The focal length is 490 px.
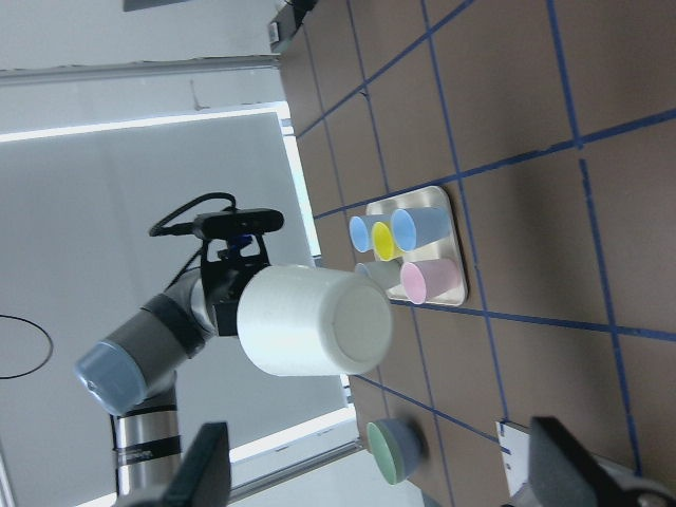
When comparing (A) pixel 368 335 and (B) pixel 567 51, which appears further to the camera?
(B) pixel 567 51

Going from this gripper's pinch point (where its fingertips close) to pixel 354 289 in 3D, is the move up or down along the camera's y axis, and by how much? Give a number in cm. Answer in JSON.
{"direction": "up", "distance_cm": 3.3}

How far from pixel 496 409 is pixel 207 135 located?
2.07 meters

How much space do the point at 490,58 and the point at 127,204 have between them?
204.5cm

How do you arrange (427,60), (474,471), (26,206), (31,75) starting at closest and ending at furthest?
(427,60) < (474,471) < (31,75) < (26,206)

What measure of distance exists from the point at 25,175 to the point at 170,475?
2089 mm

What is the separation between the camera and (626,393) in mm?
623

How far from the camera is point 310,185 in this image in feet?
4.76

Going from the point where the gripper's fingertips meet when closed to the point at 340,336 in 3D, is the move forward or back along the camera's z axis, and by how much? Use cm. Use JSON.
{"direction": "forward", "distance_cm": 16.3}

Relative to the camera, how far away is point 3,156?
2.16 metres

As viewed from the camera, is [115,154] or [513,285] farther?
[115,154]

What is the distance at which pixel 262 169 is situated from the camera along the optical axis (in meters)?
2.59

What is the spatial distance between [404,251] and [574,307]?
0.33 metres

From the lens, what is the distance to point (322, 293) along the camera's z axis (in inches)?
13.09

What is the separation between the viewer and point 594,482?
110 mm

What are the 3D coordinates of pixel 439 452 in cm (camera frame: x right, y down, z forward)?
(22.3, 44.4, 109.6)

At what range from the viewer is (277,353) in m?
0.35

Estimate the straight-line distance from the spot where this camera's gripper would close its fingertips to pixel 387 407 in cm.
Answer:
119.6

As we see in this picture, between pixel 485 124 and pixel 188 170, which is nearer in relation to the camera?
pixel 485 124

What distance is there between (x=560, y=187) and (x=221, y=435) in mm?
620

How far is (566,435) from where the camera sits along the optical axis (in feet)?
0.43

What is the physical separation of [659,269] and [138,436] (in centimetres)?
63.3

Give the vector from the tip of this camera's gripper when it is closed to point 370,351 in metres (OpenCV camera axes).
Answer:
(0.008, 0.007, 0.166)

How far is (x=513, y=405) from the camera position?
2.717 feet

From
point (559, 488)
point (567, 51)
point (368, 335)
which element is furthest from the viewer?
point (567, 51)

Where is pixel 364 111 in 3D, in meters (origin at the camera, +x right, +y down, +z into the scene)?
(0.054, -0.308, 1.065)

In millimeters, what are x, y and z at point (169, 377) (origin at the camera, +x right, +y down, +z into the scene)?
(-213, 155, 613)
